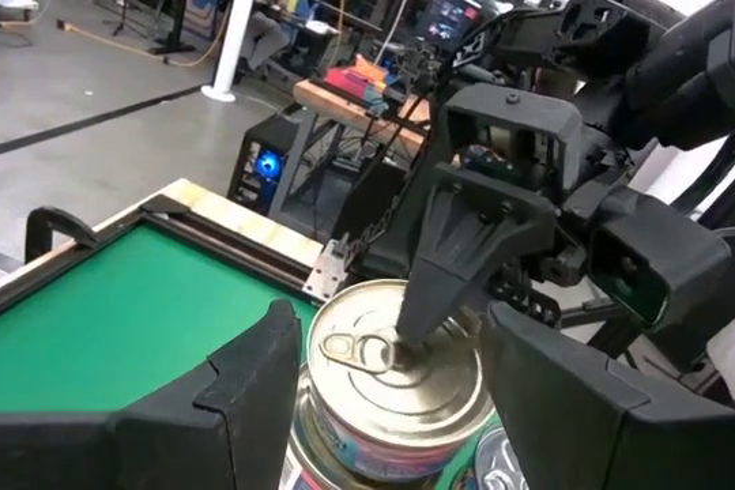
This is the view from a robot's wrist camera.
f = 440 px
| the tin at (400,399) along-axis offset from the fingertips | 2 in |
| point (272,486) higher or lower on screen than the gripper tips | lower |
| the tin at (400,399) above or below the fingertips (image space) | below |
